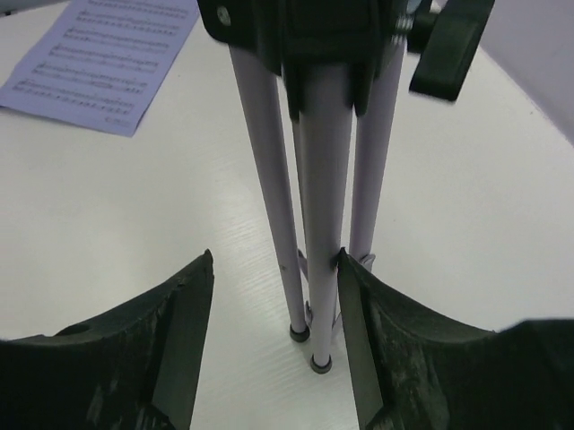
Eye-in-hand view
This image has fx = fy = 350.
Question: From the camera, how far is the spot at (275, 307) in mm? A rough figure will do. Tell me briefly.
Answer: Maybe 359 mm.

Question: Which is further into the scene, the spot at (195, 173) or the spot at (139, 347)? Answer in a sentence.
Answer: That's the spot at (195, 173).

Question: Estimate the distance between the camera and the spot at (479, 91). Use mm. A rough figure will do. Answer in a sentence.
Answer: Its depth is about 494 mm.

Question: How far would I have to move to get from the spot at (139, 347) to the spot at (546, 100) in a straight line in mm? A rough figure will do. Answer in a sentence.
Answer: They're about 583 mm apart.

Question: So how far away from us is the spot at (546, 61) in this picture in mm? A rough figure will do. Answer in a sentence.
Answer: I'd estimate 456 mm.

Question: the depth at the spot at (546, 100) in mm? A rough figure will do. Tell me briefly.
Answer: 473 mm or so.

Question: What distance separates the spot at (444, 128) from the camera in mm? A rough figure will do. Tell me briefly.
Answer: Somewhere near 464 mm.

